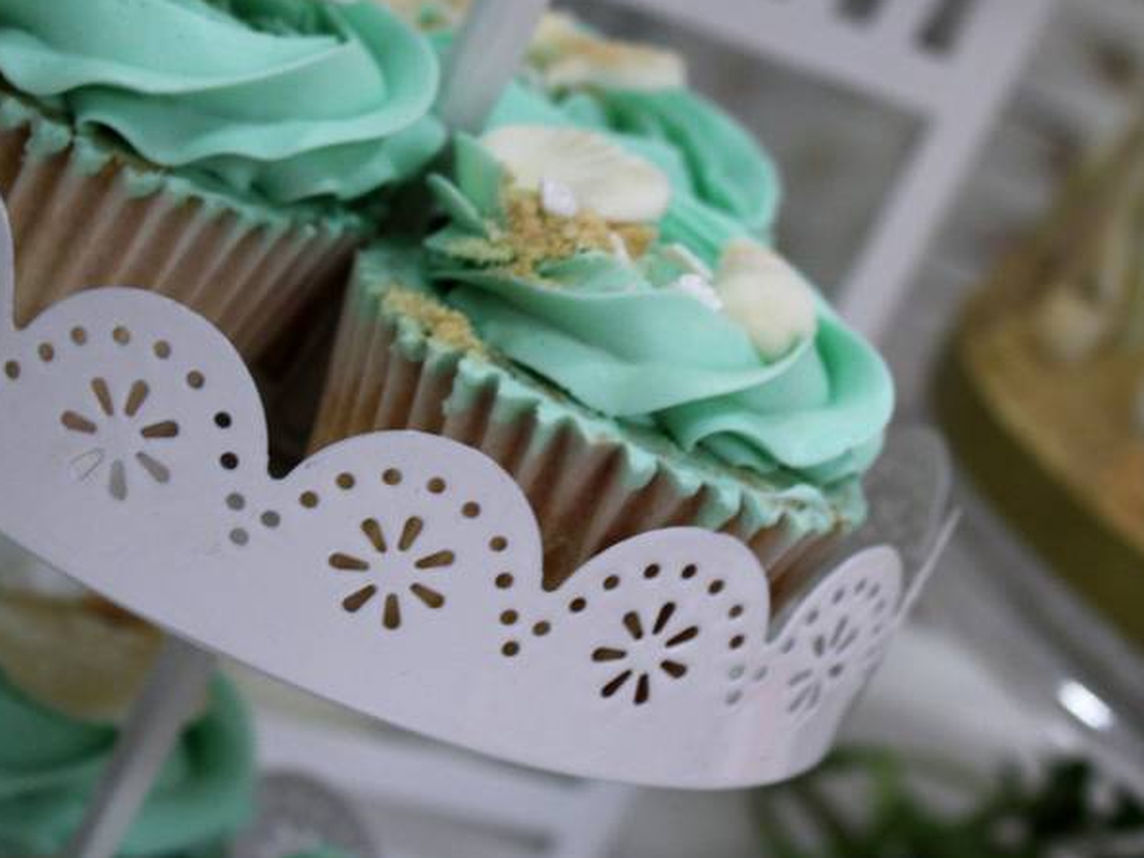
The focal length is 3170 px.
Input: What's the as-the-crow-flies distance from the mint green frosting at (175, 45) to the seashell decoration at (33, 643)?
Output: 13.4 cm
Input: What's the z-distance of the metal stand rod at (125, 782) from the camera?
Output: 43.4 cm
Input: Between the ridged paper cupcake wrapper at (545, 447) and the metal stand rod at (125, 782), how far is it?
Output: 9.4 cm
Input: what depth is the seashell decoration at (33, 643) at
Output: 48.0 cm
